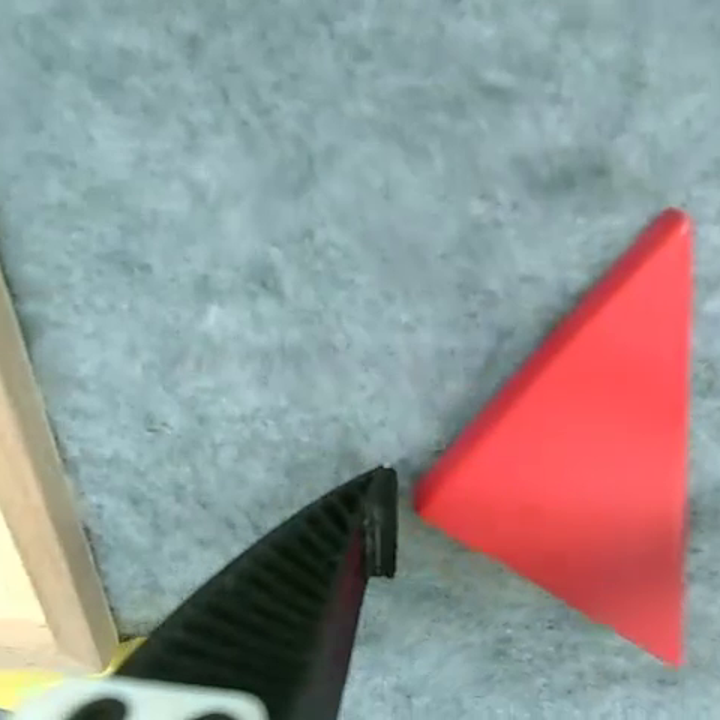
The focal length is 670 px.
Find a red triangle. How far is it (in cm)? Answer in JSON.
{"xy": [561, 483], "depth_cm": 12.7}
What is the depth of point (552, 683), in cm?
17.5
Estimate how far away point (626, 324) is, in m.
0.11
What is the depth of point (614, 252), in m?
0.11
